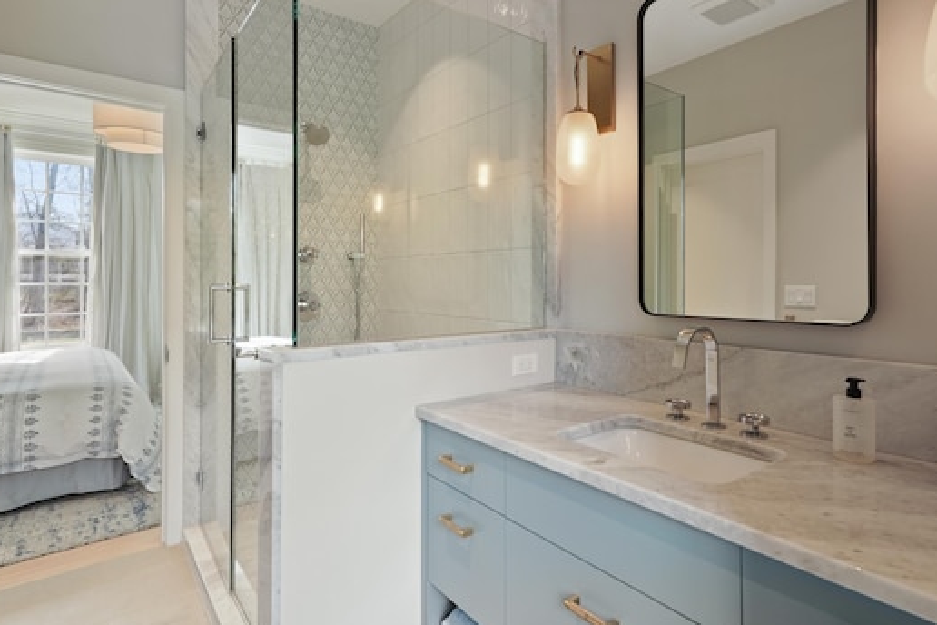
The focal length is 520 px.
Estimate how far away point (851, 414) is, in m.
1.100
